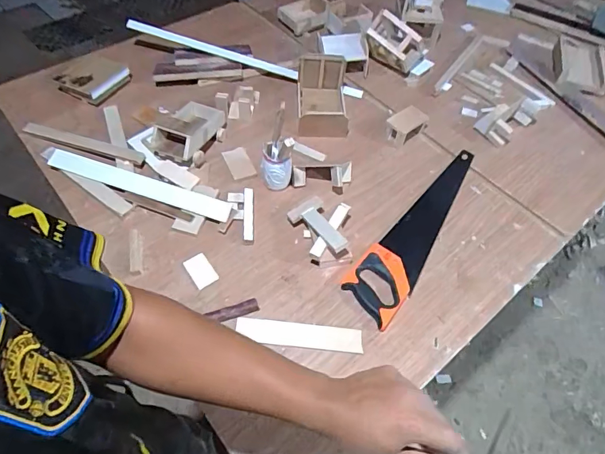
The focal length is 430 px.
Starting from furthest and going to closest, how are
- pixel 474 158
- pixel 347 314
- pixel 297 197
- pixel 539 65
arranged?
pixel 539 65
pixel 474 158
pixel 297 197
pixel 347 314

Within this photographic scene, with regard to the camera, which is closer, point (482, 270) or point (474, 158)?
point (482, 270)

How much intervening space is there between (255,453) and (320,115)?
0.708m

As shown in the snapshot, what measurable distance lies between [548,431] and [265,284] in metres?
1.152

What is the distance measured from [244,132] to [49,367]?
82.2 cm

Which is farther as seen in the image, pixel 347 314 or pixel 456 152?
pixel 456 152

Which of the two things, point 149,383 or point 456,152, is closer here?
point 149,383

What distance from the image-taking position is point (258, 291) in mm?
809

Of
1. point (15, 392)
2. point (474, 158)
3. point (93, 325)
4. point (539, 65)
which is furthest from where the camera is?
point (539, 65)

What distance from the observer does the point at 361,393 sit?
411mm

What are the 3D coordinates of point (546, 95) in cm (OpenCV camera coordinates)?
(66.8, -36.2, 117.6)

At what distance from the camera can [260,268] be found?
84.6 cm

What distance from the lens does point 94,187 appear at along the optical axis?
2.963 feet

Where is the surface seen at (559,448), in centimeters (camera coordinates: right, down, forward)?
(80.1, 69.1, 133.7)

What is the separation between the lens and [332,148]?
1.042 m

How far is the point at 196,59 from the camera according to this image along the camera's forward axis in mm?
1103

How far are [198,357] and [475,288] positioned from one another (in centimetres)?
61.6

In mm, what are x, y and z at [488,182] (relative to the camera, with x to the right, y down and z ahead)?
(438, -105, 1012)

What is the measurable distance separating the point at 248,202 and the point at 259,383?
0.545 m

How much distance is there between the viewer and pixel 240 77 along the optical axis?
3.596 feet

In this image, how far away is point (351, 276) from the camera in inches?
32.78

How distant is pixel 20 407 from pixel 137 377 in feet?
0.652

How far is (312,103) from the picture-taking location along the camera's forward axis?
109.7 cm
